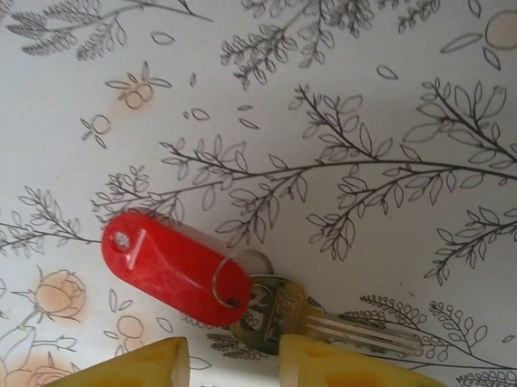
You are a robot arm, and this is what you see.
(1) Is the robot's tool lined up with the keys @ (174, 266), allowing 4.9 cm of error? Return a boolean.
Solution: true
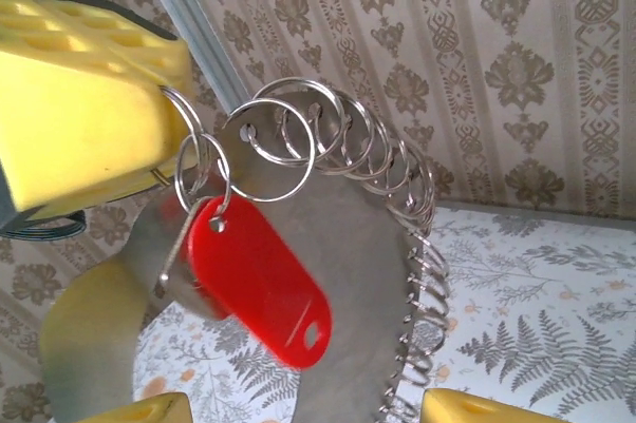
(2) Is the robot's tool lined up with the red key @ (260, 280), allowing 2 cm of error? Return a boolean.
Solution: false
